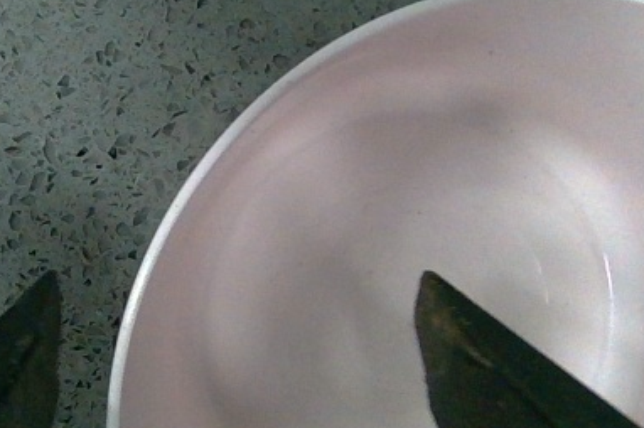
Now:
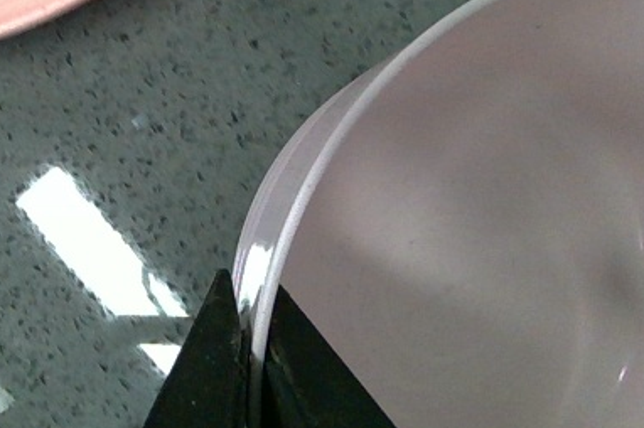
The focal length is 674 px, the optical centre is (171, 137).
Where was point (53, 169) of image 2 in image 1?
out of view
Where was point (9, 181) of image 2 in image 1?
out of view
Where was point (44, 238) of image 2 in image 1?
out of view
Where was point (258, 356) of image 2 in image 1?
on the gripper
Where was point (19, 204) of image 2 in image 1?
out of view
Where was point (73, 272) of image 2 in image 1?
out of view
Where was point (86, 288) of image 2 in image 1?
out of view
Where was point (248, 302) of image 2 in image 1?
on the gripper
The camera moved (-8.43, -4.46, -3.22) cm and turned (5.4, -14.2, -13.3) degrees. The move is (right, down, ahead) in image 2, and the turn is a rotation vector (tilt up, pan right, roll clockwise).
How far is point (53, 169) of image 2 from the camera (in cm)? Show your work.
Same point in image 1: out of view, so can't triangulate
Depth ≈ 18.6 cm
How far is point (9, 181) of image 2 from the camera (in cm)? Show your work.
Same point in image 1: out of view, so can't triangulate
Depth ≈ 18.7 cm
